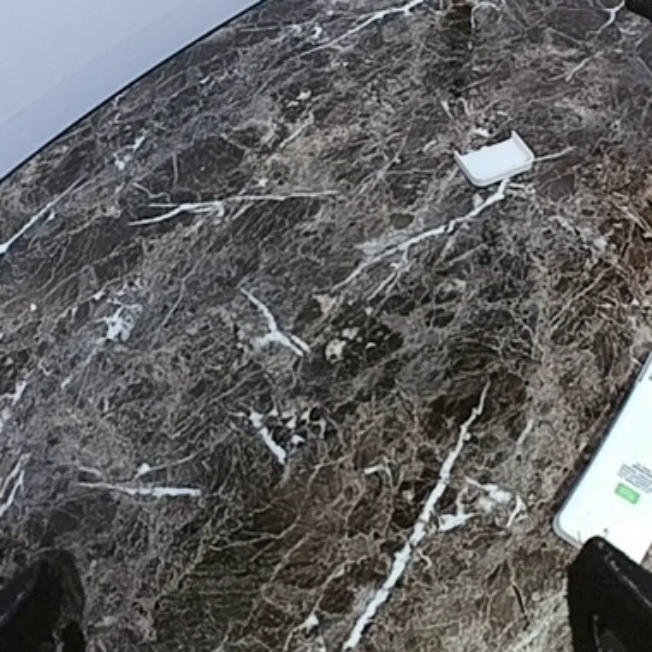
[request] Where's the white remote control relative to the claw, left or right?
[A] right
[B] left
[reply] A
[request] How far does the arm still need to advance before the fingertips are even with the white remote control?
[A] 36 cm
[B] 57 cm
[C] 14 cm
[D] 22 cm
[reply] C
